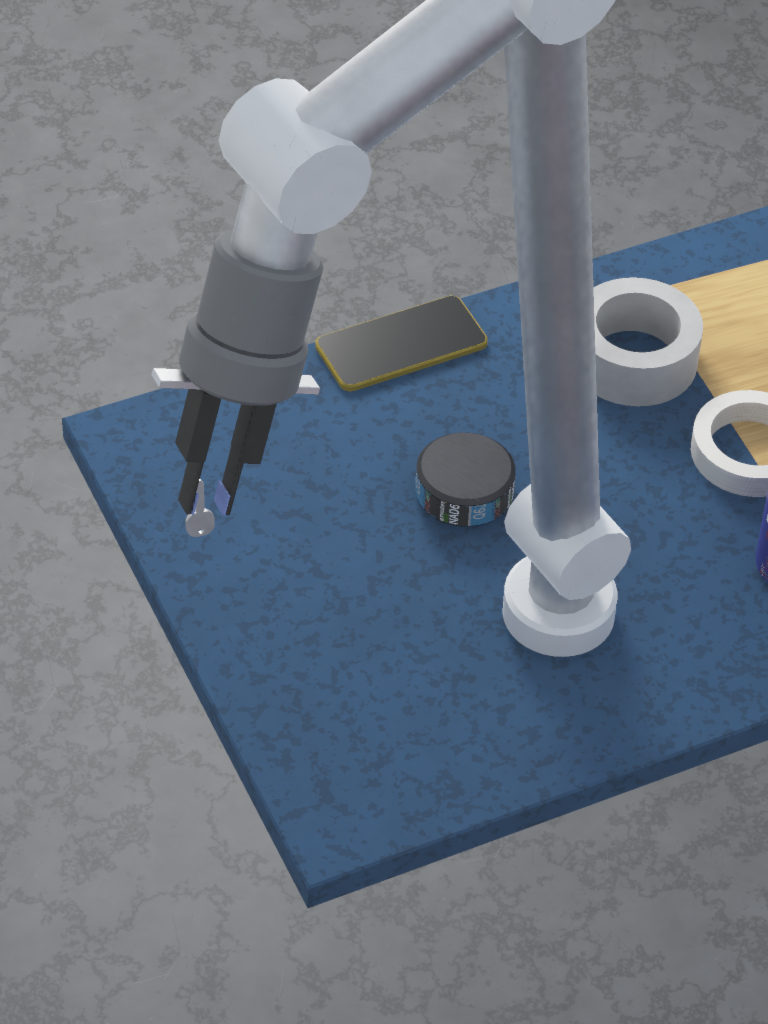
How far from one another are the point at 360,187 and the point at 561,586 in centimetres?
50.3

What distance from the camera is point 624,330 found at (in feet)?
8.435

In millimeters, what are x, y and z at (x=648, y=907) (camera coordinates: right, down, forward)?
(289, 432, 3077)

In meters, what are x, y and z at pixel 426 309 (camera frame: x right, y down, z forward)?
(0.039, -0.185, 2.572)

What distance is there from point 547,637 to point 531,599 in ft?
0.119

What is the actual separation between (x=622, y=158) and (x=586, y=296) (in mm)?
1922

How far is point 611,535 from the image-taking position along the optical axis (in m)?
2.230

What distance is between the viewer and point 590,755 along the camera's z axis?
2249 mm

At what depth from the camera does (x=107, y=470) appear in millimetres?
2439

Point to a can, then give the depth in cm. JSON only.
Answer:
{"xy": [465, 479], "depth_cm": 239.6}

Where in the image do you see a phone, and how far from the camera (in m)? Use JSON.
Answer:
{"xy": [401, 343], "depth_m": 2.541}

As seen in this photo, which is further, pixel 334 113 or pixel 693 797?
pixel 693 797

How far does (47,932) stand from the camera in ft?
9.954

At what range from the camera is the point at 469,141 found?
3.917m

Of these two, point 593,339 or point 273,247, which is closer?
point 273,247

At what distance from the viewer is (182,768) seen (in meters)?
3.184

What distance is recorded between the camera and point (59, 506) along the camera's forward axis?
344.3 centimetres

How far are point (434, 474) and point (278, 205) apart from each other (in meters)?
0.618
